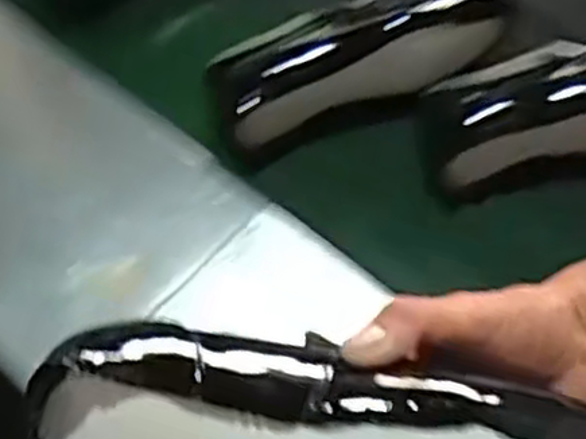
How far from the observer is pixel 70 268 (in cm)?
75.6

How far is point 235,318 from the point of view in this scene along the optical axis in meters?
0.73

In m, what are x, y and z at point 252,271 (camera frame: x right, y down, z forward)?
(-0.031, 0.040, 0.739)

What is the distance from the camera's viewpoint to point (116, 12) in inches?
35.75

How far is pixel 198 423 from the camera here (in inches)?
15.32

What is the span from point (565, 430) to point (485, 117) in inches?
15.51

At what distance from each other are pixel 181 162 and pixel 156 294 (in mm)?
122

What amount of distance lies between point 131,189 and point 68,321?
0.399ft

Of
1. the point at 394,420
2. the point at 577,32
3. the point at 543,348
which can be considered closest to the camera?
the point at 394,420

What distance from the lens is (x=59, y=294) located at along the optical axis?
29.38 inches

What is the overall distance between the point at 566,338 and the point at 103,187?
1.501 feet

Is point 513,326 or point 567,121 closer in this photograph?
point 513,326

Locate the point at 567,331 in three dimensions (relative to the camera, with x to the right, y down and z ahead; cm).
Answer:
(12.6, 5.2, 43.6)

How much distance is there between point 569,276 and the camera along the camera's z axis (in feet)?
1.50

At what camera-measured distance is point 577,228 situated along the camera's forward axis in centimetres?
81.4

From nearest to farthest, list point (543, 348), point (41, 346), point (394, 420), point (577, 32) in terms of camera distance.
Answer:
point (394, 420), point (543, 348), point (41, 346), point (577, 32)

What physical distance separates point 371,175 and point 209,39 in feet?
0.69

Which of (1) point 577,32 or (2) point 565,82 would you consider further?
(1) point 577,32

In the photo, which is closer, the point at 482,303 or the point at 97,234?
the point at 482,303

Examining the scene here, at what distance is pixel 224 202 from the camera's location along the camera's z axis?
0.77 metres

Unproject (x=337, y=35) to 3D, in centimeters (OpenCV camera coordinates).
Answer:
(3.7, -15.4, 79.6)

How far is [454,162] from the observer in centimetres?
75.6

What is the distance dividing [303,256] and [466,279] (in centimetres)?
16.3
